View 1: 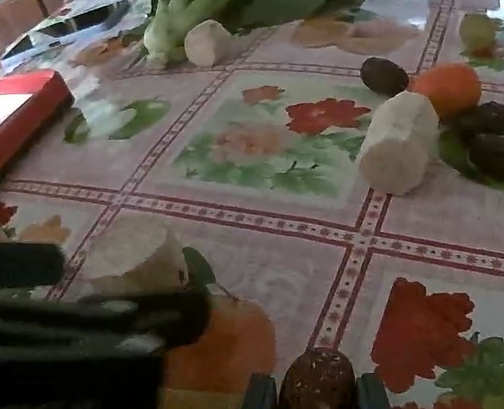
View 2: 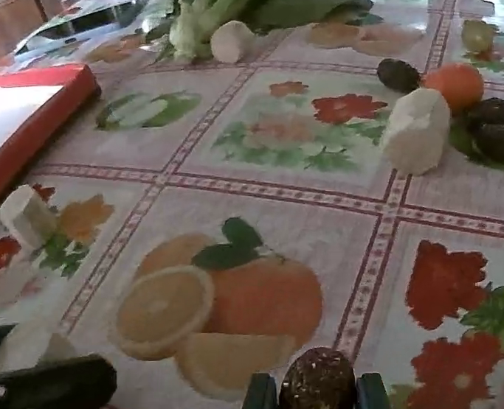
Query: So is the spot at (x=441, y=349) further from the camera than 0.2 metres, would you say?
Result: No
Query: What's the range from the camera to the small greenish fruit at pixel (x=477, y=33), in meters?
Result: 0.265
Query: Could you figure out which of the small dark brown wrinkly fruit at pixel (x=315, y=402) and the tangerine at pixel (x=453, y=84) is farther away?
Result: tangerine
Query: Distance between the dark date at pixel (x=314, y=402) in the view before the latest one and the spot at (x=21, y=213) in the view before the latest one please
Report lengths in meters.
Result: 0.205
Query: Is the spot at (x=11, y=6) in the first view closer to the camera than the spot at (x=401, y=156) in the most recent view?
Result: No
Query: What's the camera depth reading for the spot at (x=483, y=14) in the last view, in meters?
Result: 0.322
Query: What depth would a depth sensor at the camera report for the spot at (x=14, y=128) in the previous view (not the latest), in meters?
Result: 0.274
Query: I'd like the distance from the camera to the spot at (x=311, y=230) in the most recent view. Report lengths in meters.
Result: 0.190
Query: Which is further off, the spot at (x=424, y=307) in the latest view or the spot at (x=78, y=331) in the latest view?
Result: spot at (x=78, y=331) in the latest view
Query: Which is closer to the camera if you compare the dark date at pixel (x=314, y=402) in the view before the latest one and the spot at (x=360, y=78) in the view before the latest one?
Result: dark date at pixel (x=314, y=402) in the view before the latest one
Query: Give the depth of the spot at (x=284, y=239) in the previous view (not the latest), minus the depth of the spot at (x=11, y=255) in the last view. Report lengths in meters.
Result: -0.060
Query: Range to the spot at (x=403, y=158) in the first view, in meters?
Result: 0.159
